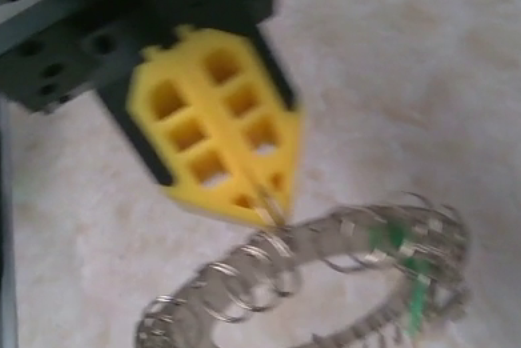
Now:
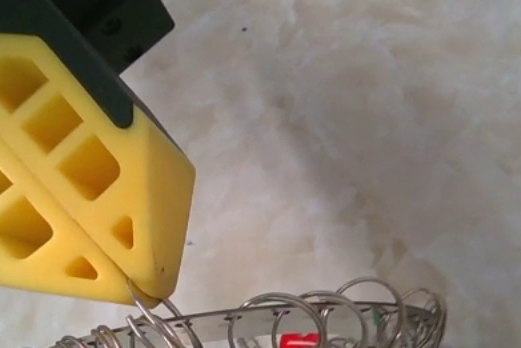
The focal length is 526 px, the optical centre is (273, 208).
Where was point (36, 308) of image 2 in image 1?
[111, 326]
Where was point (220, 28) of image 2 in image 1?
hidden
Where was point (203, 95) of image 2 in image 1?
hidden
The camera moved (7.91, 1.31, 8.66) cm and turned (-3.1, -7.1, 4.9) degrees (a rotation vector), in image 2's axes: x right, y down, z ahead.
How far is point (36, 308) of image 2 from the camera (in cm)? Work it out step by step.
In image 1: (111, 326)
Lens distortion: small
Without the rotation = (111, 326) rotated by (3.1, 7.1, -4.9) degrees = (190, 304)
Disparity in x = 190 - 36 = 154 px
Pixels from centre = 190 - 273 = -83 px
Depth = (focal length · move right - pixels from centre · move ahead) / disparity = (526 · 7.91 - (-83) · 8.66) / 154 = (4160.66 - (-718.78)) / 154 = 4879.44 / 154 = 31.7 cm
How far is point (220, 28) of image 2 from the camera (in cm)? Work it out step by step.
In image 1: hidden, so can't triangulate
Depth ≈ 40.4 cm
